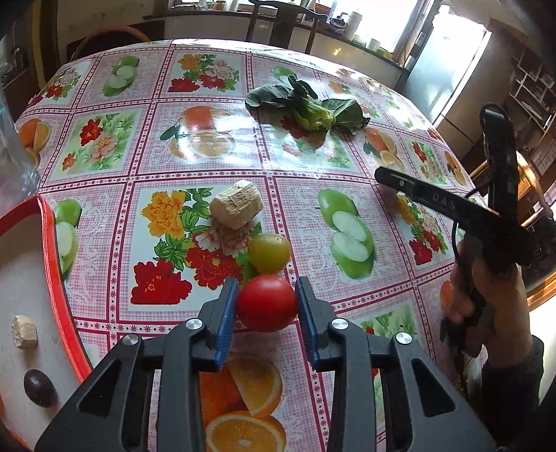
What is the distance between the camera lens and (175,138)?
186mm

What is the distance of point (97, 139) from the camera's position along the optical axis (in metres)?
0.160

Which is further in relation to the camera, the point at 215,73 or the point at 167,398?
the point at 215,73

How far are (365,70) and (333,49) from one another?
30.9 cm

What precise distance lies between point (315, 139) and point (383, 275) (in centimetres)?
16.9

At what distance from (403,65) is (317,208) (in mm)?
1838

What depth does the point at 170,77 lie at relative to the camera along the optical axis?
0.211 metres

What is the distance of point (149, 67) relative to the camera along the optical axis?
200 millimetres

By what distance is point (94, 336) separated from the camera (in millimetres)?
86

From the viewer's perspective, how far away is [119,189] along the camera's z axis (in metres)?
0.144

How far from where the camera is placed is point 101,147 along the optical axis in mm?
157

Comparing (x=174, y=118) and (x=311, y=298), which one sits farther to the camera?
(x=174, y=118)

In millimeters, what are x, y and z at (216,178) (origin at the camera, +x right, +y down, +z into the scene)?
(-51, -40, 174)

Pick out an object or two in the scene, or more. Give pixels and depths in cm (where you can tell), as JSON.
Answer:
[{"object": "round red tomato", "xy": [267, 303], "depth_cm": 10.1}, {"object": "dark purple oval fruit", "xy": [40, 388]}, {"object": "fruit-and-flower printed oilcloth", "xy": [207, 102], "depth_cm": 21.9}, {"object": "small beige cut chunk", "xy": [25, 331]}, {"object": "round yellow-green fruit", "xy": [269, 252], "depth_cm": 13.1}]

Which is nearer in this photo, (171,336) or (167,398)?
(167,398)

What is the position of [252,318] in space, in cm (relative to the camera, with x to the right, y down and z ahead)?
(-1.3, 4.6, 10.1)

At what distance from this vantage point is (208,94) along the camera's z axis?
224mm

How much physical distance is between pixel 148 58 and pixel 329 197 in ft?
1.045
